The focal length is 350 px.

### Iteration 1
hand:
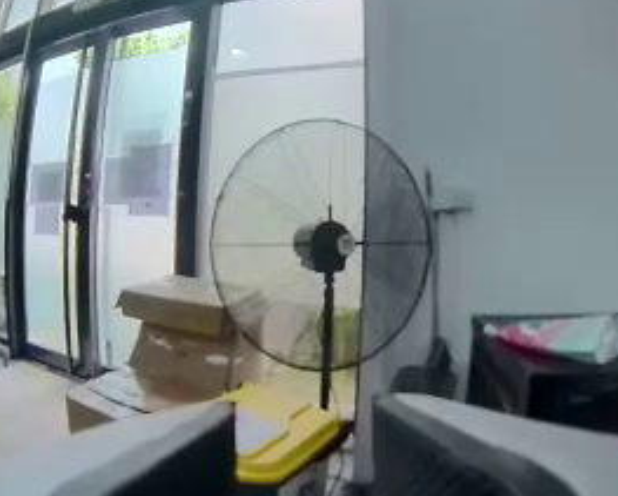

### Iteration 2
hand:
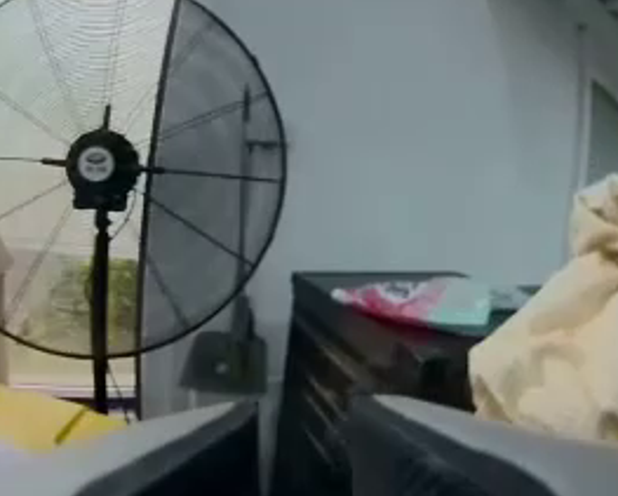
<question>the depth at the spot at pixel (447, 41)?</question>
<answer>~1.30 m</answer>
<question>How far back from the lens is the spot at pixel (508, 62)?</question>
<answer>~1.47 m</answer>
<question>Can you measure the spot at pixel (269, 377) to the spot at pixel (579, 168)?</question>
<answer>~2.17 m</answer>
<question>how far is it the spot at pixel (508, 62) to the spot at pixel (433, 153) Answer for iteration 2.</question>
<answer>~0.70 m</answer>
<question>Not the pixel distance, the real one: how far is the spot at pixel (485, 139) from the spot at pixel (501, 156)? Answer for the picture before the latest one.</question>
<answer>~0.09 m</answer>
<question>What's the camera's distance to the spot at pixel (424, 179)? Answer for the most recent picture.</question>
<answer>~1.38 m</answer>
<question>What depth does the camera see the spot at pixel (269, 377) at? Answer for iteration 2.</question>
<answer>~1.07 m</answer>
